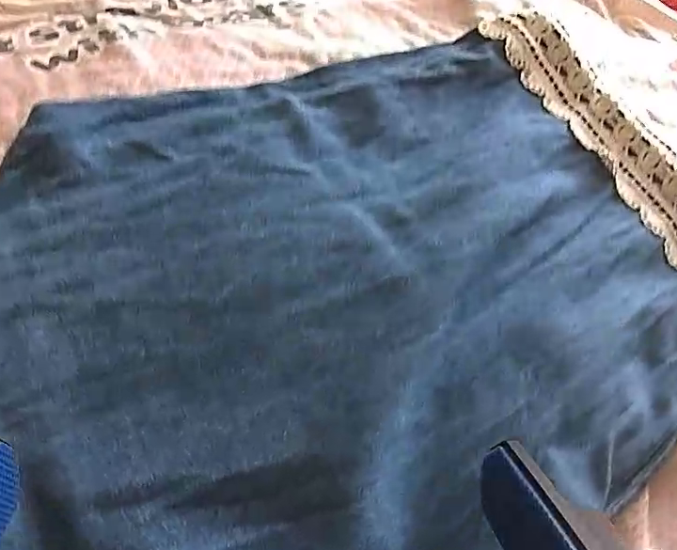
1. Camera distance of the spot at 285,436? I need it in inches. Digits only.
6.0
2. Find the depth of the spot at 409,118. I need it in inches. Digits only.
9.5
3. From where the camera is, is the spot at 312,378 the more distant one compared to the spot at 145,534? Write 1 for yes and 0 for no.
1
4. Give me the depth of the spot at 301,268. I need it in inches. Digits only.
7.3
